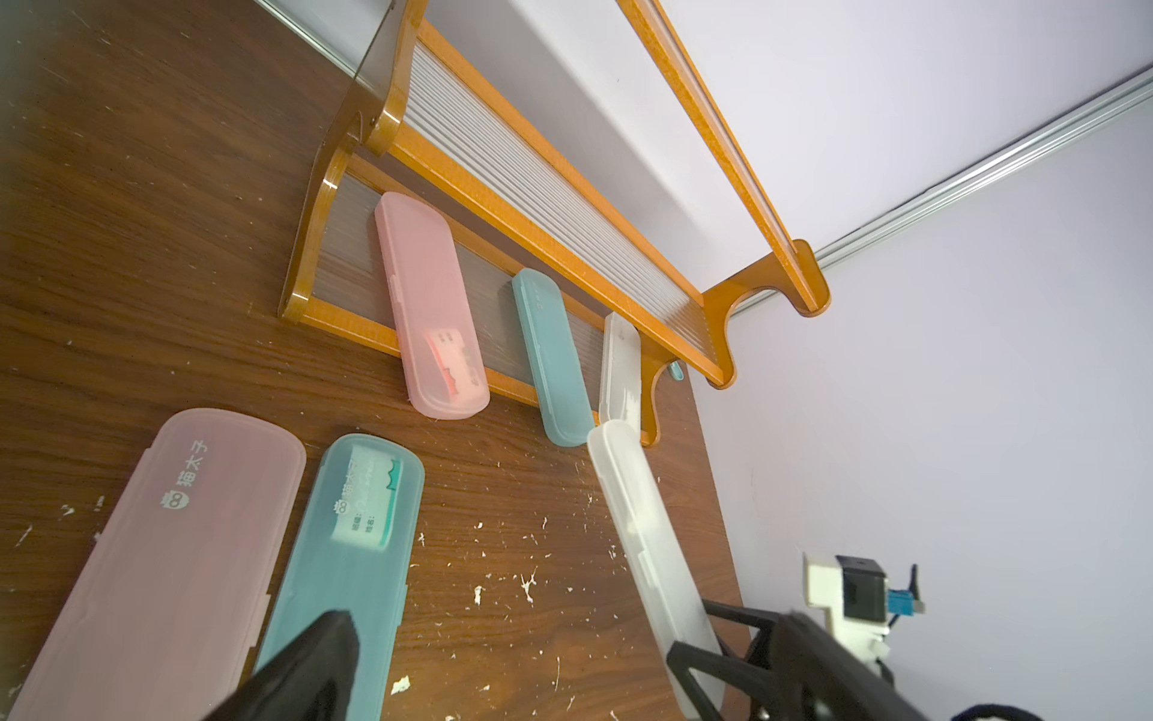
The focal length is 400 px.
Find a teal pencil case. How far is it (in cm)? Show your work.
Position in the image: (346, 572)
Edge pixels: (288, 562), (406, 588)
Apparent size = sqrt((406 - 288)^2 + (588 - 562)^2) = 121 px
True size: about 7.8 cm
Distance = focal length * true size / apparent size = 400 * 7.8 / 121 = 25.8 cm
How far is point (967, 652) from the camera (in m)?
0.559
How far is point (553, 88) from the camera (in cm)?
52.8
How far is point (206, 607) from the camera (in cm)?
21.7
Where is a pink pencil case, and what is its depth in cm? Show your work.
Position in the image: (446, 379)
Edge pixels: (405, 195), (454, 419)
Apparent size = sqrt((454 - 405)^2 + (419 - 195)^2) = 229 px
True size: about 22.5 cm
Distance = focal length * true size / apparent size = 400 * 22.5 / 229 = 39.3 cm
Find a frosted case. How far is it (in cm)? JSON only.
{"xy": [674, 609], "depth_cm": 29.7}
